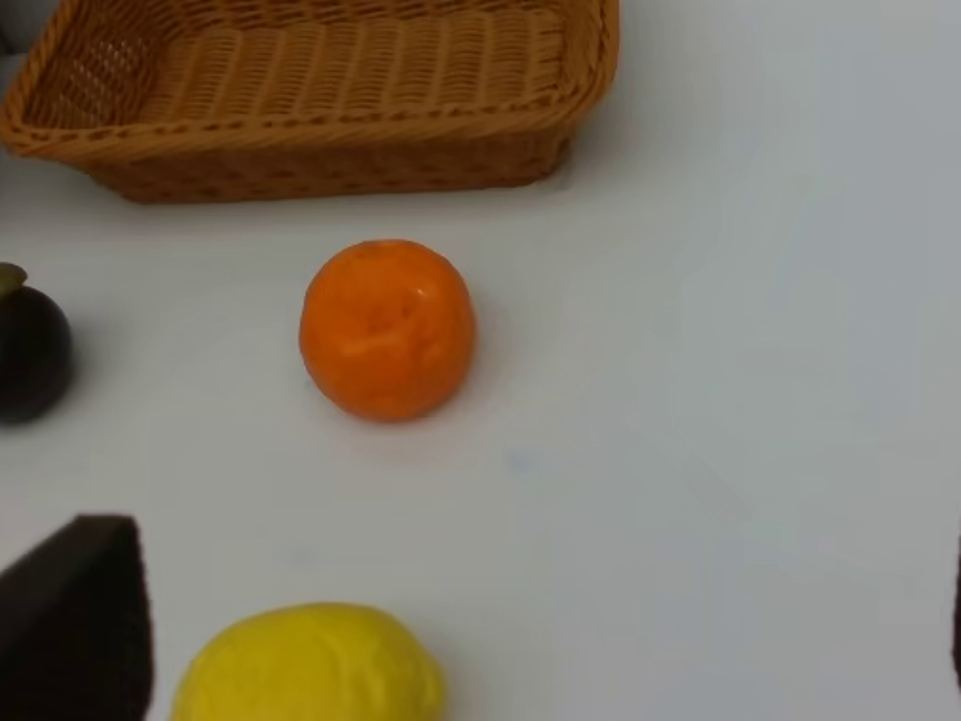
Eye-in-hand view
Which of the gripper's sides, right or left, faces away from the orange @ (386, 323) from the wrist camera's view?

right

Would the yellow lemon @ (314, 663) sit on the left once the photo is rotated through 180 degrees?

no

